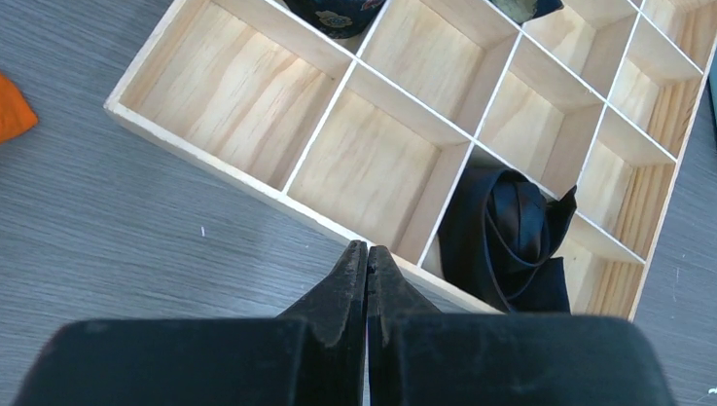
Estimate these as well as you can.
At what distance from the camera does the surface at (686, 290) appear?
0.467 m.
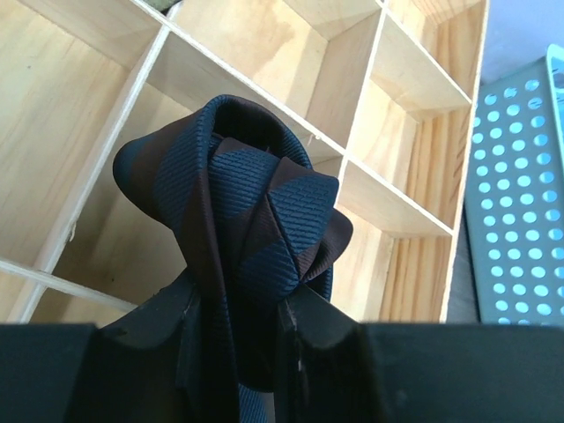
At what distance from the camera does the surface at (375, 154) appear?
0.282 m.
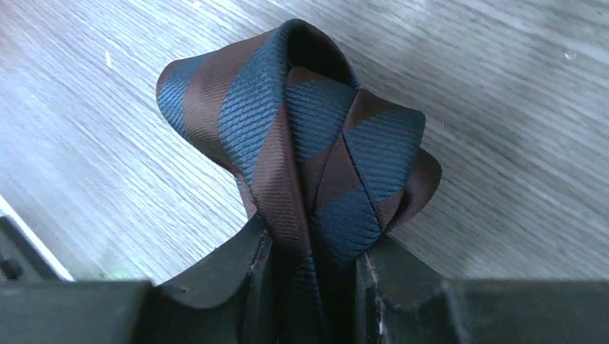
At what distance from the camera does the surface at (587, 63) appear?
0.101 m.
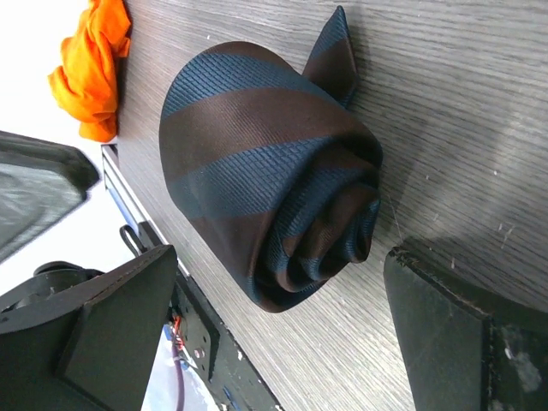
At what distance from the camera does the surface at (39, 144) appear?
0.114 m.
